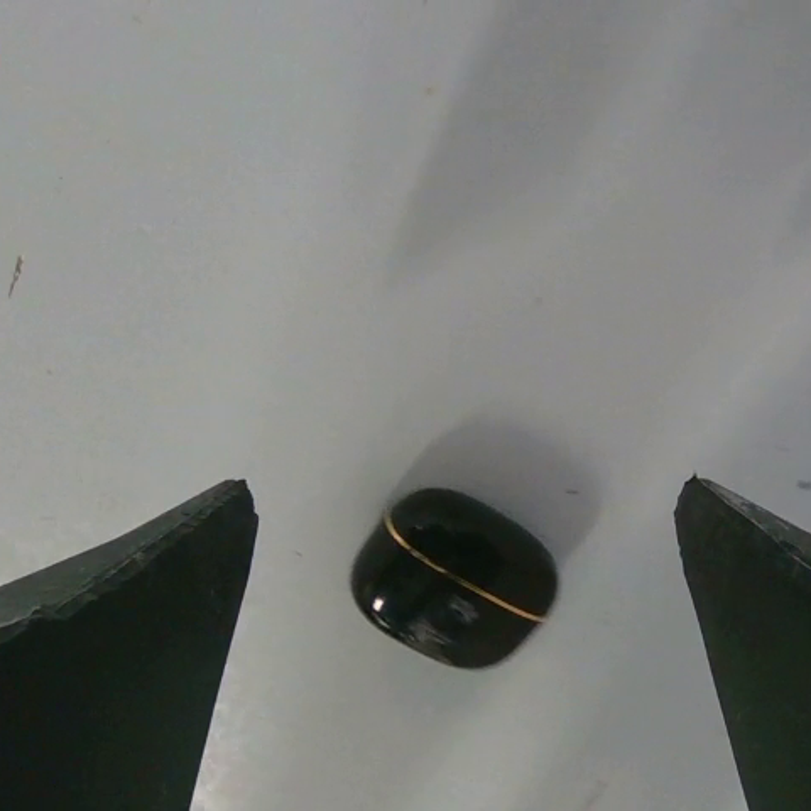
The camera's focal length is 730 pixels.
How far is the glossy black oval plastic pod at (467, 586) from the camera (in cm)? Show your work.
True size ≈ 5.0 cm
Endpoints: (370, 537), (539, 622)
Apparent size = √((539 − 370)² + (622 − 537)²) = 189 px
Depth = focal length × true size / apparent size = 730 × 5.0 / 189 = 19.3 cm
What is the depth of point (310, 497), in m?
0.201
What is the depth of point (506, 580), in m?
0.190
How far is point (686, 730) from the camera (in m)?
0.242
